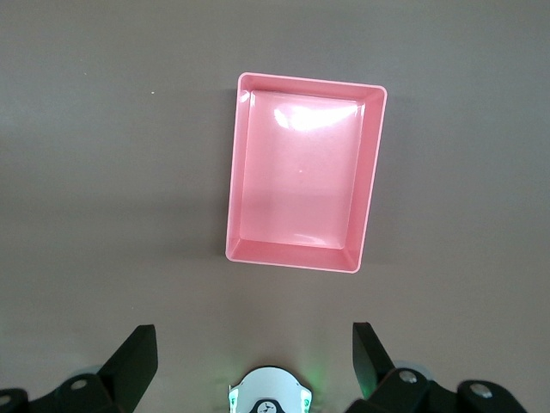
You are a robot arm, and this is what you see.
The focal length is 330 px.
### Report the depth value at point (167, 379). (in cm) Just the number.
77.1

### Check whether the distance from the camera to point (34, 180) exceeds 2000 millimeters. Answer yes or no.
no

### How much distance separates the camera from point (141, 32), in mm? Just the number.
612

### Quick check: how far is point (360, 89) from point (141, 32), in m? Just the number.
0.416

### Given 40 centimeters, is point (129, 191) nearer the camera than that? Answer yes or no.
no

